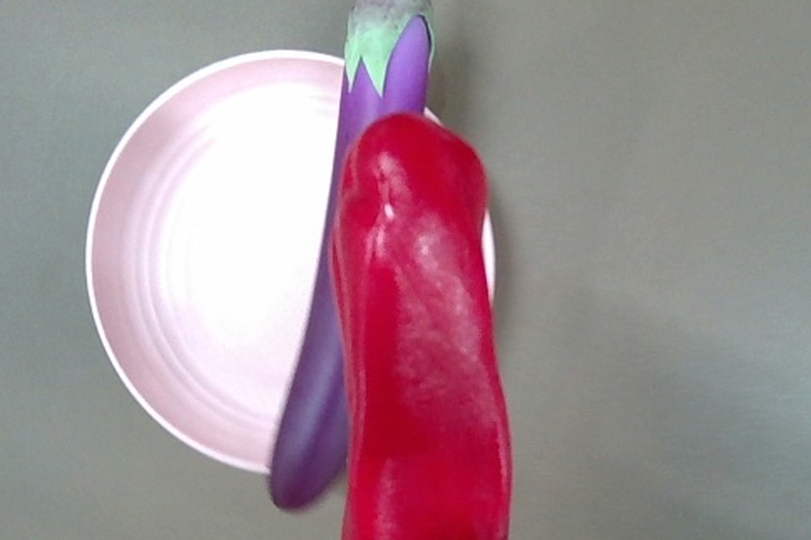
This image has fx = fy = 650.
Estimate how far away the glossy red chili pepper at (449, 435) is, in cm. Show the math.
Physical size: about 3.0 cm
Opposite edges: (351, 434), (507, 436)
Size in pixels = sqrt((507 - 351)^2 + (436 - 434)^2) = 156 px
Depth = focal length * physical size / size in pixels = 650 * 3.0 / 156 = 12.5 cm
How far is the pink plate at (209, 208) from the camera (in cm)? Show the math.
Physical size: about 17.8 cm
Opposite edges: (172, 434), (232, 59)
Size in pixels = sqrt((232 - 172)^2 + (434 - 59)^2) = 380 px
Depth = focal length * physical size / size in pixels = 650 * 17.8 / 380 = 30.4 cm
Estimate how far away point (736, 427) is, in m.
0.317
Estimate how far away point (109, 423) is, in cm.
34.5
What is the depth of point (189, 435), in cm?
31.3
